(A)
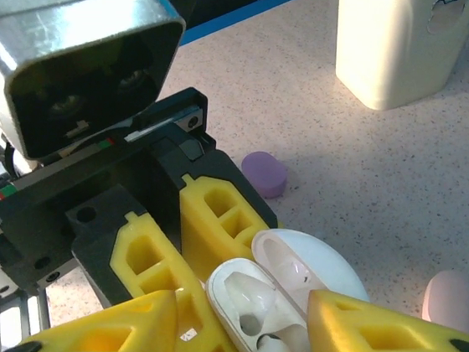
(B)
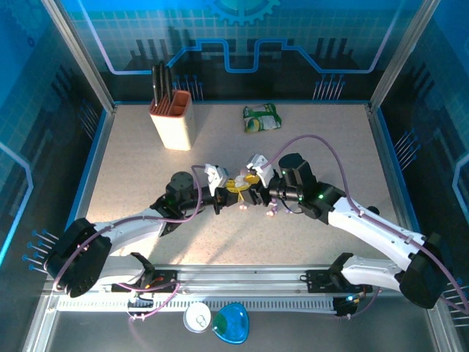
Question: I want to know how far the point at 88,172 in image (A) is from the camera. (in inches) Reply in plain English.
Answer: I'd estimate 4.4 in.

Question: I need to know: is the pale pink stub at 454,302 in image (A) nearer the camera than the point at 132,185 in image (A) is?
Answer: No

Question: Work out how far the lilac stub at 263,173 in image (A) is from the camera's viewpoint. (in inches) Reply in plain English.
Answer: 14.5 in from the camera.

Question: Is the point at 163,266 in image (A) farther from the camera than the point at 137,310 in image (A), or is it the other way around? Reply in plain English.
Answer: The point at 163,266 in image (A) is deeper.

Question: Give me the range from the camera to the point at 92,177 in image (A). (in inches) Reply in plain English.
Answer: The camera is 4.4 in from the point at 92,177 in image (A).

